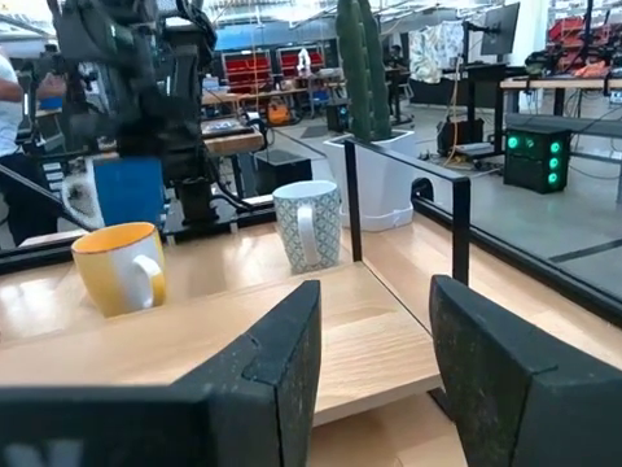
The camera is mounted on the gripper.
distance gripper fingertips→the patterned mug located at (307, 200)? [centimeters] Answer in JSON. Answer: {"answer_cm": 42.9}
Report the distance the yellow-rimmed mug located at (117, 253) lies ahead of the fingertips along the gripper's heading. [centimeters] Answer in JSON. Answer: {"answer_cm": 30.7}
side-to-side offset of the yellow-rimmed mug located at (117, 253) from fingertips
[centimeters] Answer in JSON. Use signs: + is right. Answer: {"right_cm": -23.8}
